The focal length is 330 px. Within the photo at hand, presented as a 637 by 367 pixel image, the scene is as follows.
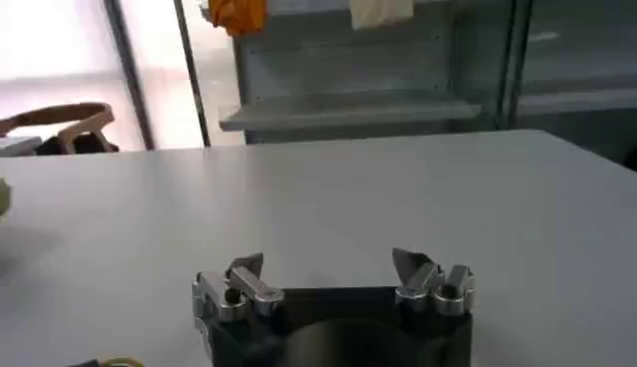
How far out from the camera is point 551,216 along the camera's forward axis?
321 millimetres

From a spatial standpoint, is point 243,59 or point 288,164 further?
point 243,59

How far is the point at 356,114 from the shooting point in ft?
3.681

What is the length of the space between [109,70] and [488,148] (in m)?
1.982

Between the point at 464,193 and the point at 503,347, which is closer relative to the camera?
the point at 503,347

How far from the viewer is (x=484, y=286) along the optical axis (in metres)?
0.241

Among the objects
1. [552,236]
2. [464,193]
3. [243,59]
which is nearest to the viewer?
[552,236]

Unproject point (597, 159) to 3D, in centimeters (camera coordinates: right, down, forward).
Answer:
(37.6, -4.2, 44.5)

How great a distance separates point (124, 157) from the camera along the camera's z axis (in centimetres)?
63.4

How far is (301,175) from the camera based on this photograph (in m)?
0.473

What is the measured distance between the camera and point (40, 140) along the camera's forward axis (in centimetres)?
89.3

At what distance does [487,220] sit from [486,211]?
0.020 metres

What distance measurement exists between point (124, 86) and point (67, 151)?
56.0cm

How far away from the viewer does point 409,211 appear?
0.353 m

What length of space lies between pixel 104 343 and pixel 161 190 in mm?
274

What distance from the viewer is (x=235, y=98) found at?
1714 mm

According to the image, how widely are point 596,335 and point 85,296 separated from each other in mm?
363

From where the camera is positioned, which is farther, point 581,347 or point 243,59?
point 243,59

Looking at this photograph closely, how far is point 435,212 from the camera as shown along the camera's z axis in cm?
34.7

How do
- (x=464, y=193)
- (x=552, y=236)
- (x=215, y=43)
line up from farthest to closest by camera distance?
(x=215, y=43)
(x=464, y=193)
(x=552, y=236)

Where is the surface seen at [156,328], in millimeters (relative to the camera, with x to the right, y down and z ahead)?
(-115, 96, 227)

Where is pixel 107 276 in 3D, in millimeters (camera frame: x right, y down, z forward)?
(-187, 76, 286)

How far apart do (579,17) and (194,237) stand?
1.628m
